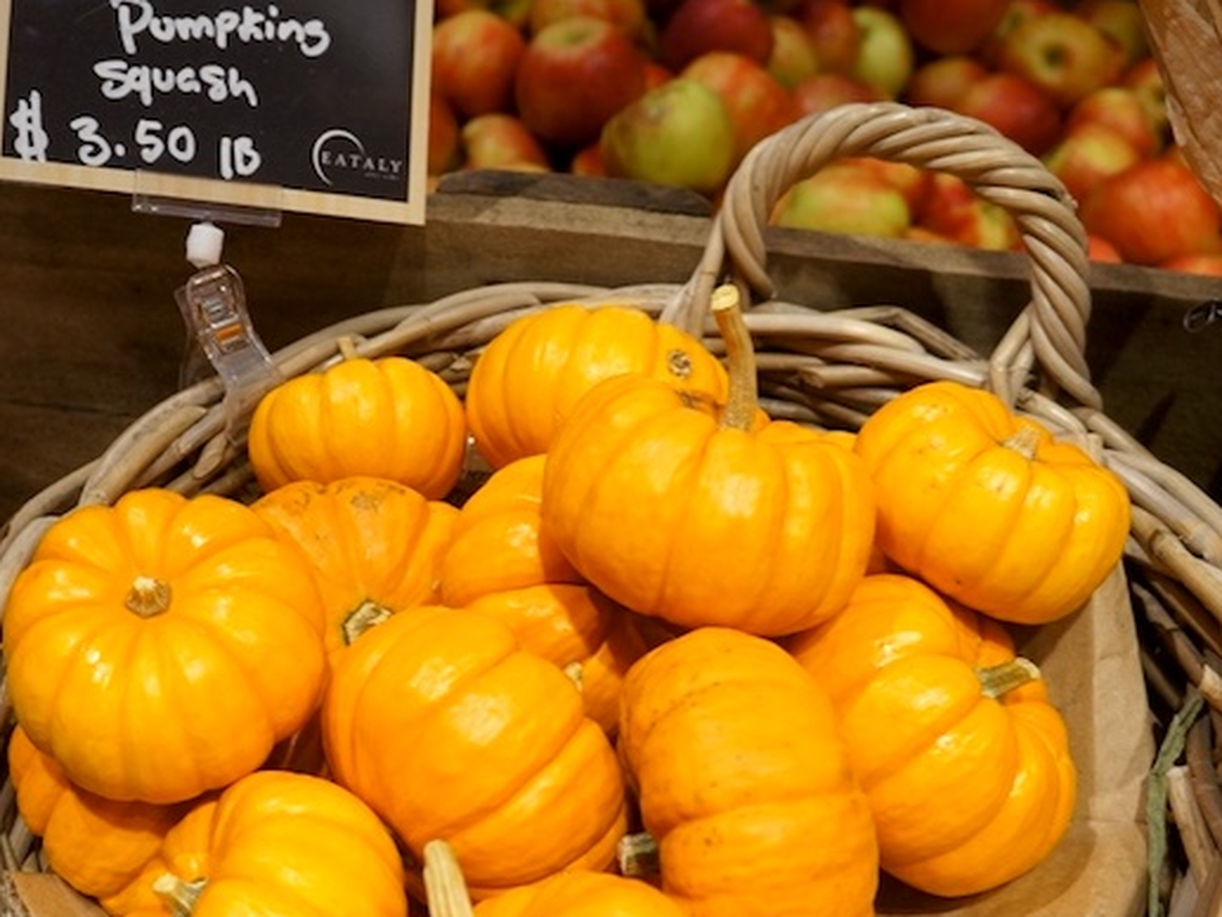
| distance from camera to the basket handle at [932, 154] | 478 millimeters |
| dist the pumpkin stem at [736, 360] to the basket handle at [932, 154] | 107 millimeters |
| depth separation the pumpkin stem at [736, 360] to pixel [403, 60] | 110 millimeters |
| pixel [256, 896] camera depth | 372 millimeters |
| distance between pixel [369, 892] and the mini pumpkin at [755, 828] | 82 millimeters |
